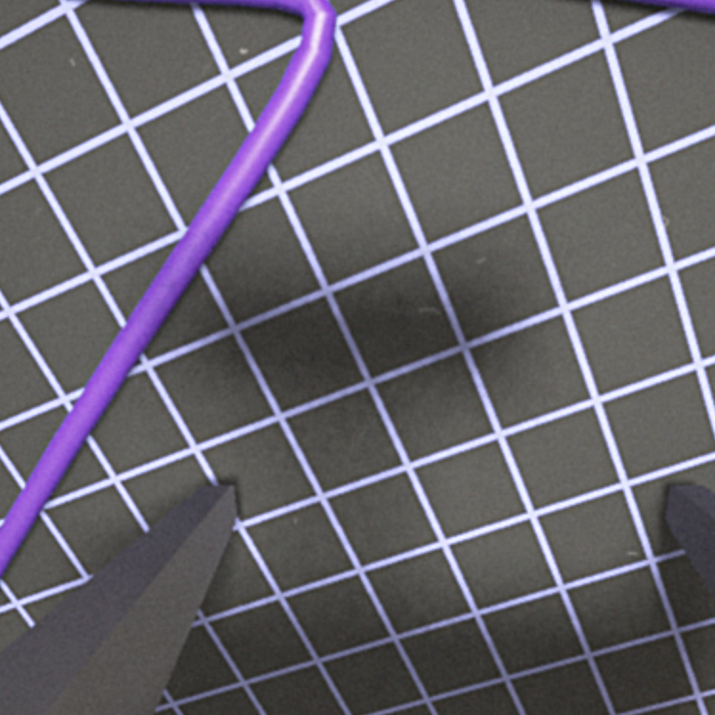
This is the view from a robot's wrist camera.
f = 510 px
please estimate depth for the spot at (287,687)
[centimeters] 15.8 cm.
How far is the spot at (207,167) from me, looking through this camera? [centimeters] 11.3 cm.
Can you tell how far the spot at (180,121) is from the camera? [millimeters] 110 mm.
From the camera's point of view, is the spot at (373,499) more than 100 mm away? Yes.
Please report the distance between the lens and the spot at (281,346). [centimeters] 12.4 cm.
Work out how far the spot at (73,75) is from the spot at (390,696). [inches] 7.0 in.
